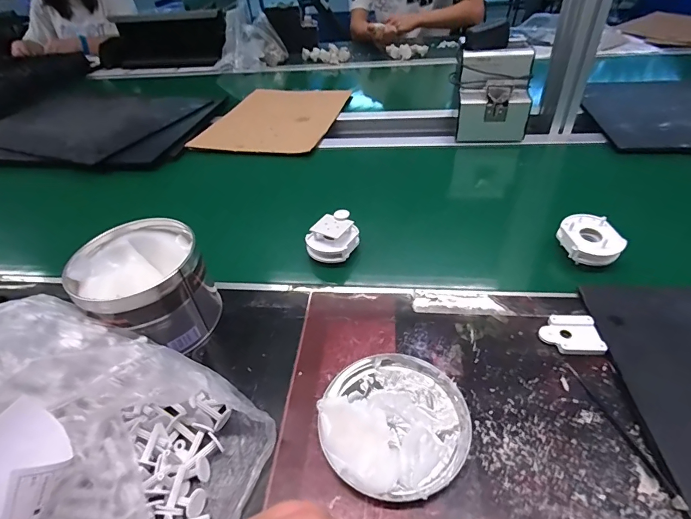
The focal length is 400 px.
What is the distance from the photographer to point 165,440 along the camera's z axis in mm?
340

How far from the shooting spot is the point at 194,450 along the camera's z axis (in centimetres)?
34.5

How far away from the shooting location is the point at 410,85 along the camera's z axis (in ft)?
5.51

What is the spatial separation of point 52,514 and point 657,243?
0.90 meters

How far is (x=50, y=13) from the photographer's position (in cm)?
163.6

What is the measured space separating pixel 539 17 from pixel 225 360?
1.44 meters

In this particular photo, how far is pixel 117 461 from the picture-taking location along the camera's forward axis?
1.029 feet

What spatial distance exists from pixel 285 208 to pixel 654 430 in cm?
72.7

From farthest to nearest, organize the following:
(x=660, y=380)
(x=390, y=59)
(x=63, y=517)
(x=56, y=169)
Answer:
1. (x=390, y=59)
2. (x=56, y=169)
3. (x=660, y=380)
4. (x=63, y=517)

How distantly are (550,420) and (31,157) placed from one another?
39.65 inches

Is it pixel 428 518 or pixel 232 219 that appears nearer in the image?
pixel 428 518

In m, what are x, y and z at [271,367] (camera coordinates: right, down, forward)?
(-0.076, 0.112, 0.411)

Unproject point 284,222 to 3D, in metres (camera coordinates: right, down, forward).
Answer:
(-0.140, -0.084, 0.906)

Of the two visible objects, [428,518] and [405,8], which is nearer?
[428,518]

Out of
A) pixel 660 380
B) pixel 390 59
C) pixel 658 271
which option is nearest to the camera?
pixel 660 380

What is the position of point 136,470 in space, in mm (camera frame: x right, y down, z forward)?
(-163, 164, 309)

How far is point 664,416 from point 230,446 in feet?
1.24

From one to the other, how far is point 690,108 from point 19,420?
1.18 meters

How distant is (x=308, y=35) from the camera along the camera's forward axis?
4.780 ft

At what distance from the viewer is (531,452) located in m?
0.33

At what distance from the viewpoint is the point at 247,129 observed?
87.2 centimetres

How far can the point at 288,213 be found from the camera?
2.930 ft

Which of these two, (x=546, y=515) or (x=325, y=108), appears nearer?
(x=546, y=515)
